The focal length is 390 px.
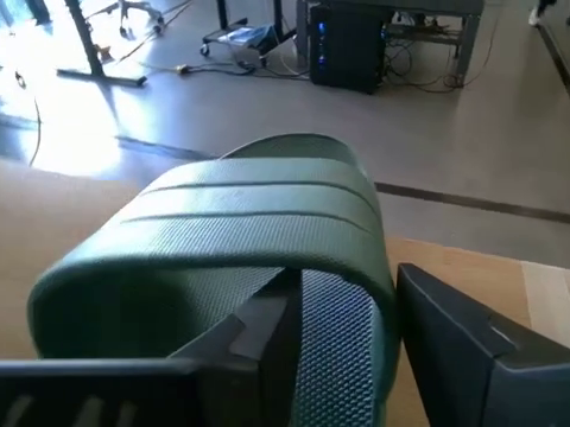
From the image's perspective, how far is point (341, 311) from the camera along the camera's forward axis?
129 mm

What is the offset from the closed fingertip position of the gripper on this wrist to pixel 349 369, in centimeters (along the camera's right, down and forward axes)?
(0.0, 3.0, 1.1)

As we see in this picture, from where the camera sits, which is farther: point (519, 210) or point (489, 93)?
point (489, 93)

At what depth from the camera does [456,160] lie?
195.5cm

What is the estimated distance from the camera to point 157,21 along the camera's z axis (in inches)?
130.56

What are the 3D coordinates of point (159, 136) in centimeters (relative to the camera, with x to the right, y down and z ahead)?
(-69.4, -42.9, 221.5)

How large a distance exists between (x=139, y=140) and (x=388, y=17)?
1644mm

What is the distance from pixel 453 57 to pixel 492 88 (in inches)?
16.58

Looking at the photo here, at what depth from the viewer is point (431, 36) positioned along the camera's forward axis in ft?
8.155

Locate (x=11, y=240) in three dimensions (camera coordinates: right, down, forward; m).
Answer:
(-0.139, 0.014, 0.207)

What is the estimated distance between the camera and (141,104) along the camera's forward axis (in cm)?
249.7

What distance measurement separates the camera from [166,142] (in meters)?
2.171

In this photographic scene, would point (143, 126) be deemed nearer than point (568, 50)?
Yes

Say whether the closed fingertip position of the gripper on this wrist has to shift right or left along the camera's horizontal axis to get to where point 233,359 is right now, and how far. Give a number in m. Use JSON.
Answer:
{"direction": "left", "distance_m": 0.028}

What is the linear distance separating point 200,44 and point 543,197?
2.637m

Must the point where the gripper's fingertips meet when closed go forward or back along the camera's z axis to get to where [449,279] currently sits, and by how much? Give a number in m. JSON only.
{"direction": "forward", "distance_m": 0.069}

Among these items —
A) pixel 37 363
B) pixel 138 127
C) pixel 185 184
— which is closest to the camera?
pixel 37 363

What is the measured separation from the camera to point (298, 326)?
0.094m

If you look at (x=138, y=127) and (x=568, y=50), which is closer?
(x=138, y=127)

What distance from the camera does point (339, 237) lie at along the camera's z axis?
0.093 metres

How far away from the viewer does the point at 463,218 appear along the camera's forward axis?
1634 mm

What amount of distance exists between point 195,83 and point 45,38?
1.342 meters

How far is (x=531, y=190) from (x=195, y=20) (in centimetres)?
308.2

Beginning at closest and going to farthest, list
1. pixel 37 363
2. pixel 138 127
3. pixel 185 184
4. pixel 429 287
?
1. pixel 37 363
2. pixel 429 287
3. pixel 185 184
4. pixel 138 127

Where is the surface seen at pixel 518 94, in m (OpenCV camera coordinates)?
(1.589, -0.814, 2.480)

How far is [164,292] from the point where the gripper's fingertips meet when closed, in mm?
66

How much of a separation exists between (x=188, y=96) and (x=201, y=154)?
0.695 metres
